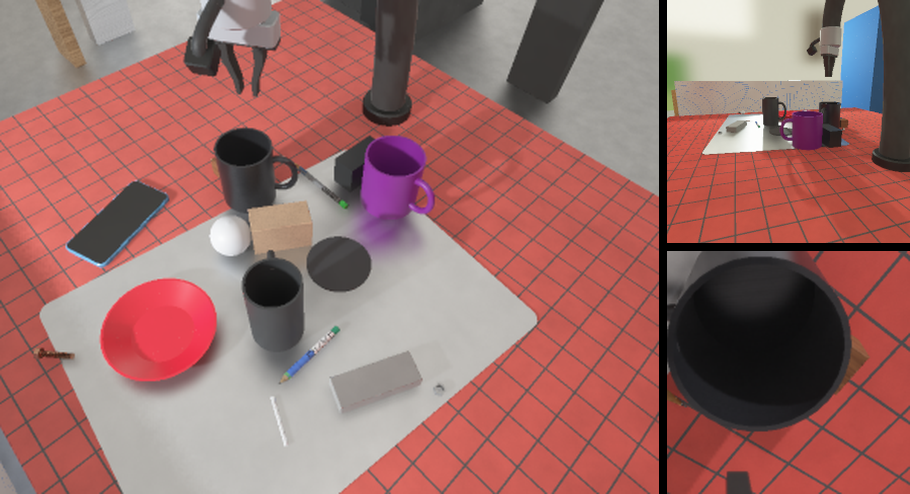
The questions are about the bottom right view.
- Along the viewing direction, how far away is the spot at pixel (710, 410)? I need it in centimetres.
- Roughly 20.8 centimetres.
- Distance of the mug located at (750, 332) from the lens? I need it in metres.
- I'd say 0.290 metres.
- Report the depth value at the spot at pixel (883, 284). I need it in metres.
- I'd say 0.292 metres.
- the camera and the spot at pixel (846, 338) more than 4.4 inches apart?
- yep
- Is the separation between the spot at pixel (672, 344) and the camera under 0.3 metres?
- yep
